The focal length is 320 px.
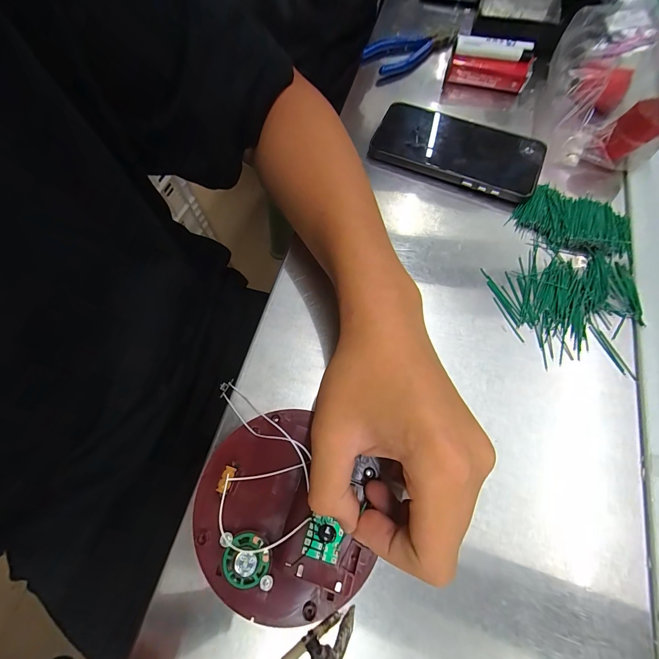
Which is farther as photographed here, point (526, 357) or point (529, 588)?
point (526, 357)

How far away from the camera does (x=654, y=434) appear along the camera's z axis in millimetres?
229

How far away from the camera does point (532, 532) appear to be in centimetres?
21.1

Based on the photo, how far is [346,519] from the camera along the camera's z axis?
17.1 centimetres

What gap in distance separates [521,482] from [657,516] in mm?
87

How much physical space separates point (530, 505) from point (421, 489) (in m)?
0.134

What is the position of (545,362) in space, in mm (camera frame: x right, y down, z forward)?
(169, 26, 251)

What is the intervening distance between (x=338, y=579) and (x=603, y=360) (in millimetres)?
251

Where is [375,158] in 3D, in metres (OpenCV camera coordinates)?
(0.048, -0.176, 0.329)

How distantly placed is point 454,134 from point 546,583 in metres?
0.384

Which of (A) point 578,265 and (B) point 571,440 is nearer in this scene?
(B) point 571,440

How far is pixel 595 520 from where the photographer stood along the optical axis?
0.214 m

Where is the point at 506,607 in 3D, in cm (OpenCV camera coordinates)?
(11.0, 17.2, 19.9)

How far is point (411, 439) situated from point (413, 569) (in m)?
0.058

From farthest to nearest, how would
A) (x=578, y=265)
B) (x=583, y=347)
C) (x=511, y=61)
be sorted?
(x=511, y=61) > (x=578, y=265) > (x=583, y=347)

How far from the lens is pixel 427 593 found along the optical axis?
0.203 metres

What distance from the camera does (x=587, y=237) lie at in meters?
0.281

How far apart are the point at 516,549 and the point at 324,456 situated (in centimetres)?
15.1

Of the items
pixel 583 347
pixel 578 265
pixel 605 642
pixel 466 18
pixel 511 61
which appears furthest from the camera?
pixel 466 18

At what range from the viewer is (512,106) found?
14.38 inches

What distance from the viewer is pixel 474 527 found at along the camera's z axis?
21.3cm

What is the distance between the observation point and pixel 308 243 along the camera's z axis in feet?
0.852

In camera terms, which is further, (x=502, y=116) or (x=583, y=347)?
(x=502, y=116)
